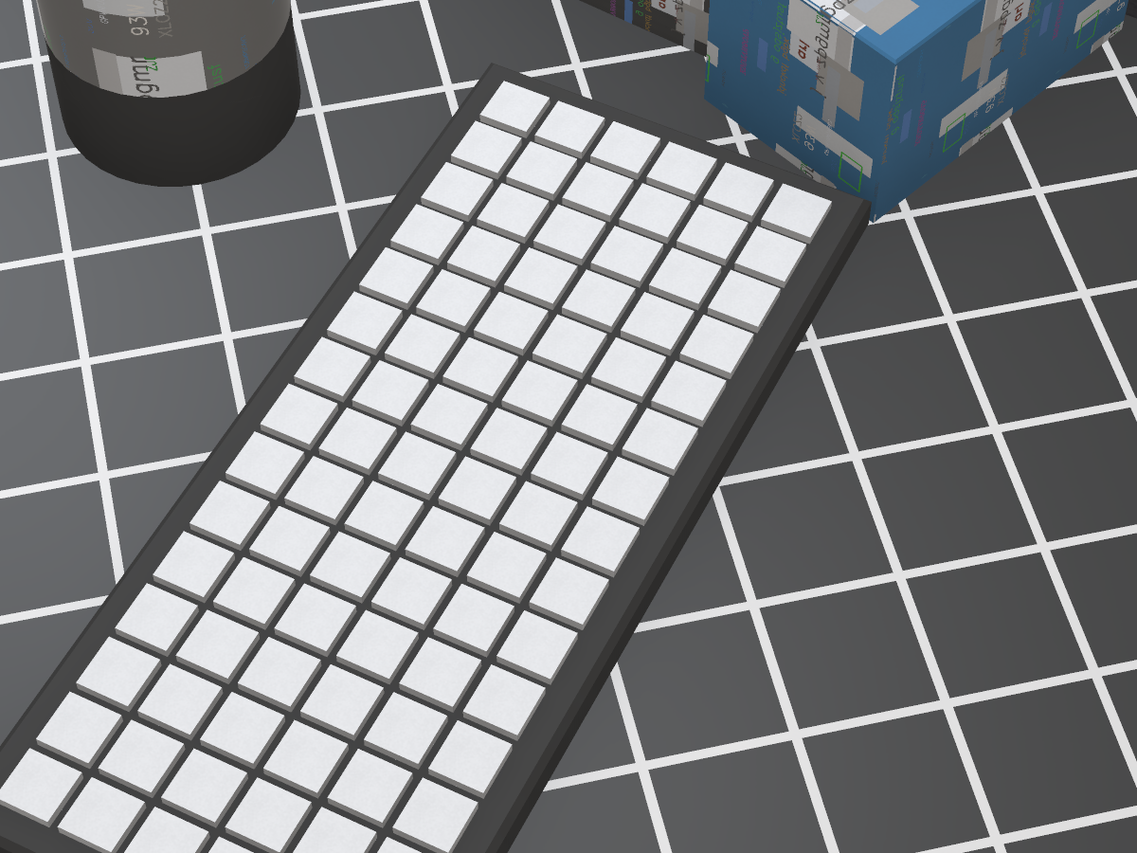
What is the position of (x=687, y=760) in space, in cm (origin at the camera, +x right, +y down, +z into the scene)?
(3.2, 8.9, 71.2)

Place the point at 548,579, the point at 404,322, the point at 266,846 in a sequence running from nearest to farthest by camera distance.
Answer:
the point at 266,846 → the point at 548,579 → the point at 404,322

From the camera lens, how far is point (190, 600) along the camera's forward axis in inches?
28.57

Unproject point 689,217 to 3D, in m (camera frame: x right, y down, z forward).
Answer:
(0.036, -0.063, 0.807)

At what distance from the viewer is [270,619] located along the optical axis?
72.1 centimetres

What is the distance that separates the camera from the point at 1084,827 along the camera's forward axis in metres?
0.701

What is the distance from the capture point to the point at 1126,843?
2.290ft

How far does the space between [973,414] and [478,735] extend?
184 millimetres

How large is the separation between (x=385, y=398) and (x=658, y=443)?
7.9 centimetres

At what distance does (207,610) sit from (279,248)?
0.143 meters

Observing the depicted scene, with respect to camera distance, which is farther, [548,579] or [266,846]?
[548,579]

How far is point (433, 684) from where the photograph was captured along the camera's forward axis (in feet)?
2.318

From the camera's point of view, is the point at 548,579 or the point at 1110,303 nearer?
the point at 548,579

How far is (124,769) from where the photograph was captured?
2.268 feet

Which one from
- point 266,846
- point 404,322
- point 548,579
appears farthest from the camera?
point 404,322

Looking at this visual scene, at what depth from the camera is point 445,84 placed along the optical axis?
2.819 feet

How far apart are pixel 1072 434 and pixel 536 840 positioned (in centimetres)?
20.2

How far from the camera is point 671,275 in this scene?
790 millimetres

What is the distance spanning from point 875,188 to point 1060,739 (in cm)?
18.6

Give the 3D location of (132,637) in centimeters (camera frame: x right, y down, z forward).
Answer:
(-11.6, 5.6, 71.6)

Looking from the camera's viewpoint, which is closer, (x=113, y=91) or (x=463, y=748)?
(x=463, y=748)

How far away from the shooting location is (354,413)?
2.492ft
